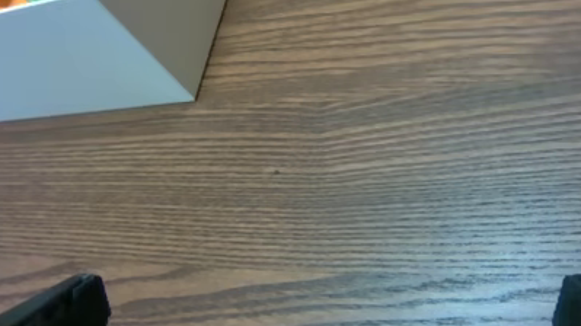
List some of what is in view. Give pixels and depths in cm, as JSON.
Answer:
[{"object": "box", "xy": [89, 51], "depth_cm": 25.8}]

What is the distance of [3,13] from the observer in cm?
24.1

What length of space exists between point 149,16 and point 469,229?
0.193m

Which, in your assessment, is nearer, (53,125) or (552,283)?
(552,283)

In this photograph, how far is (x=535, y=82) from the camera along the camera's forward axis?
0.682 feet

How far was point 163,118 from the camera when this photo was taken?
295 mm

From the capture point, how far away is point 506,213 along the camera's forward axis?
18.8 centimetres

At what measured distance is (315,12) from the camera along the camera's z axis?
28.7 centimetres

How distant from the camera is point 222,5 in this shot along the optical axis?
1.055 feet

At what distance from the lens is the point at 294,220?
0.738 feet

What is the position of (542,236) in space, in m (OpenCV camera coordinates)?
(0.098, 0.029, 0.178)

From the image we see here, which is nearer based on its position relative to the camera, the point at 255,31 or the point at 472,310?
the point at 472,310

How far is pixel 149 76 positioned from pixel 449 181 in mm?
175

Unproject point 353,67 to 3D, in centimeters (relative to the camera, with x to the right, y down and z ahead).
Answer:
(3.5, -5.2, 25.5)

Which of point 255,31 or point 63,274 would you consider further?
point 255,31

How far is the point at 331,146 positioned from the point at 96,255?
0.139 m

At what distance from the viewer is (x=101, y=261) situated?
260 millimetres

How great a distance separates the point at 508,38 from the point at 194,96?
180 millimetres
